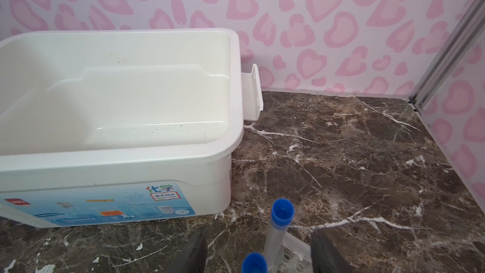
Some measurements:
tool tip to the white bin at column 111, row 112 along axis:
28.8 cm
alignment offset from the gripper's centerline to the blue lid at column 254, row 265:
0.1 cm to the left; 3.0 cm down
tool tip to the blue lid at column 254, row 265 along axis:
0.8 cm
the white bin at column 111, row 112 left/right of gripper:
Left
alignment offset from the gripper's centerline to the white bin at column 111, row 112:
27.5 cm to the left; 5.1 cm down
